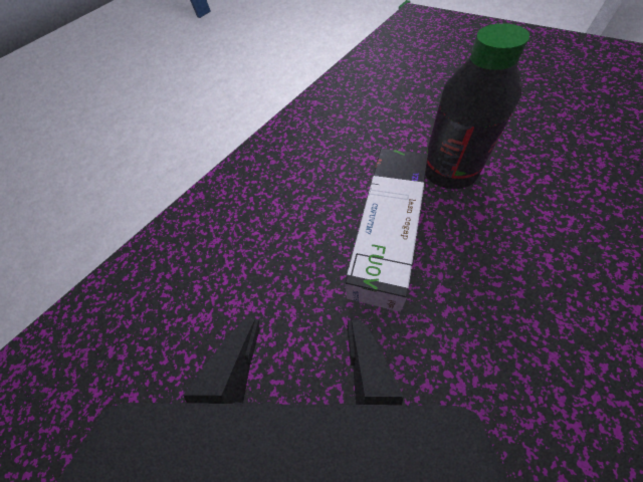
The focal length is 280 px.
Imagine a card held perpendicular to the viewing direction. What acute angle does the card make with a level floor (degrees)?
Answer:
30
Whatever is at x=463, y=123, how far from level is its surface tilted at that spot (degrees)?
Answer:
89
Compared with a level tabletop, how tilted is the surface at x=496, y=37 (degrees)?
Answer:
0
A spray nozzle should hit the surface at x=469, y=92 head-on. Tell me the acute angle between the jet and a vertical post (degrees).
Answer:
60
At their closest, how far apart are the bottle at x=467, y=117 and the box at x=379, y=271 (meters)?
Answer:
0.007
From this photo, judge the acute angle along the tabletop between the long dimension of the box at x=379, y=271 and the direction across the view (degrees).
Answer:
74
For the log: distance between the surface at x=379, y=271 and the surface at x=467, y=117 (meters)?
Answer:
0.129
